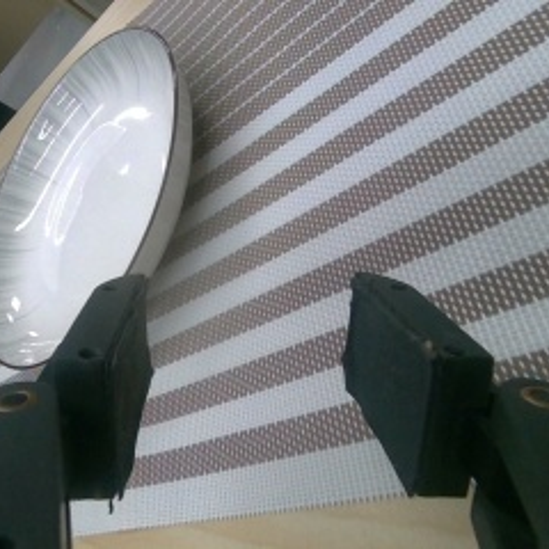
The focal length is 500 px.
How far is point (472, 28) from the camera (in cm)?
15.5
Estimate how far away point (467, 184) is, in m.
0.142
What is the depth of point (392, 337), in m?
0.081
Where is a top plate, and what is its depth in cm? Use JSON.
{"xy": [94, 184], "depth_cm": 29.0}
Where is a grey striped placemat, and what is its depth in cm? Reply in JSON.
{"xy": [440, 140], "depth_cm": 15.2}
